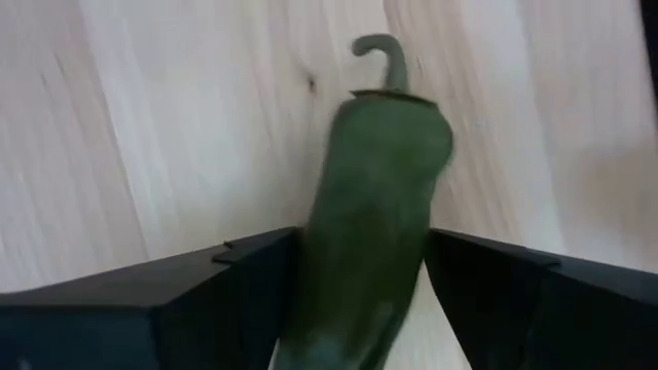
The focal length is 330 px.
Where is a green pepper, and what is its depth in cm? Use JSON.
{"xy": [366, 230], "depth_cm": 8.8}
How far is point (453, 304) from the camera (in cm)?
8.8
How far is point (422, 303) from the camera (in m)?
0.120
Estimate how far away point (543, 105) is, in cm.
12.2
